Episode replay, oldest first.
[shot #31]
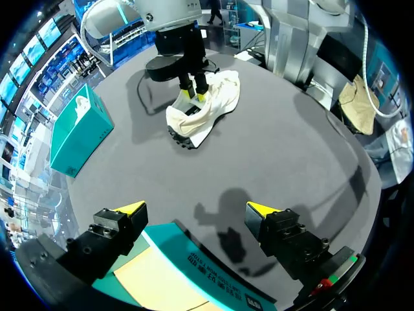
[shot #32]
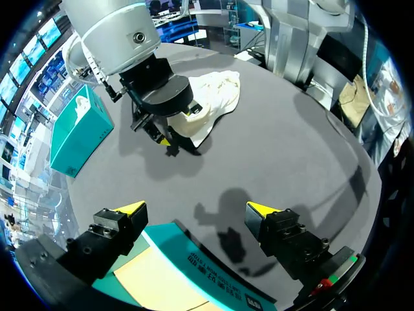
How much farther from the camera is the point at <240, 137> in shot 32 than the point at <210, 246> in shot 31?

9.1 centimeters

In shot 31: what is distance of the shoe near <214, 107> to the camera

32.0 centimeters

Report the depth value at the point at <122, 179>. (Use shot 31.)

35.0 centimeters

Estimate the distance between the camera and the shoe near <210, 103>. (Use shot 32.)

31.0 centimeters

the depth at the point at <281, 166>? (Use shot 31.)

29.8 centimeters

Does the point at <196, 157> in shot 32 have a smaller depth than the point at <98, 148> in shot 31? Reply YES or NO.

YES

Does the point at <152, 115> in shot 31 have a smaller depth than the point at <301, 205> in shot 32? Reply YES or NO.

NO

